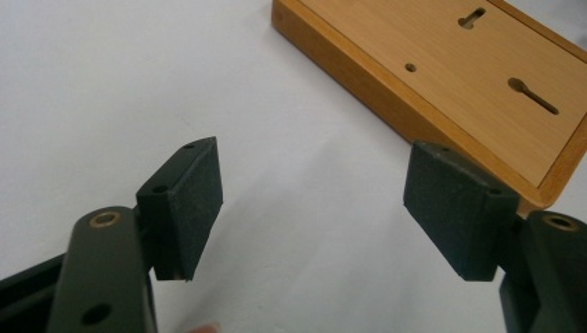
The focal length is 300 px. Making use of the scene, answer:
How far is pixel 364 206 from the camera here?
13.8 cm

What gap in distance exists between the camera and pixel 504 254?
6.9cm

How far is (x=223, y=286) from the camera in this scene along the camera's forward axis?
0.375ft

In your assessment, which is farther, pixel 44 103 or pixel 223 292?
pixel 44 103

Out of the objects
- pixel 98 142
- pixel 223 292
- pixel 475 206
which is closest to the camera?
pixel 475 206

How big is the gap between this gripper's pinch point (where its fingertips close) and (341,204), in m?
0.040

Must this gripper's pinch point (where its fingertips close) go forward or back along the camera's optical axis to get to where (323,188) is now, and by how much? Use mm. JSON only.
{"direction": "forward", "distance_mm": 31}

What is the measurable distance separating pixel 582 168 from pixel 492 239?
146 millimetres

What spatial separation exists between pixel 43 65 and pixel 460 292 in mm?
223

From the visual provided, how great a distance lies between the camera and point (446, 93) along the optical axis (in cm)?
14.8

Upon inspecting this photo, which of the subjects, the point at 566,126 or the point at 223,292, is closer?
the point at 223,292

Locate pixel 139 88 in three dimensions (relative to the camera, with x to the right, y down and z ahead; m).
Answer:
(-0.079, -0.040, 0.152)

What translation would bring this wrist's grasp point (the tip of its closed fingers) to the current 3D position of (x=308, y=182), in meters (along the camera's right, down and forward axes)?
(0.002, 0.012, 0.032)

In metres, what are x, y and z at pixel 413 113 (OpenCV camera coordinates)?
(0.057, -0.026, 0.143)

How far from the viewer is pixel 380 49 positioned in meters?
0.156

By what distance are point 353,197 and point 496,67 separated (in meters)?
0.109

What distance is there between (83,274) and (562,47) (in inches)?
9.72

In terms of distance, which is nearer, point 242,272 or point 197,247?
point 197,247

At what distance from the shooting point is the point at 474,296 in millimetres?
125

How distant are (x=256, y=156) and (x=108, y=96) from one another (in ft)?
0.262

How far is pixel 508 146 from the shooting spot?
0.450 ft

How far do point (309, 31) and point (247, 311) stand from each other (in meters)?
0.140

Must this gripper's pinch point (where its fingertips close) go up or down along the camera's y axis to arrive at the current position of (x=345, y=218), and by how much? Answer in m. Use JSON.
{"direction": "down", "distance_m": 0.028}

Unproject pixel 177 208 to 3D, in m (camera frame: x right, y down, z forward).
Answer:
(-0.027, 0.010, 0.070)

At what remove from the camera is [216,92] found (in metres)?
0.157

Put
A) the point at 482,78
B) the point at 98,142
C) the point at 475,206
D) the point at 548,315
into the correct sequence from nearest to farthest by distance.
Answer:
the point at 548,315, the point at 475,206, the point at 98,142, the point at 482,78

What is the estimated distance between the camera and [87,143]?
0.135m
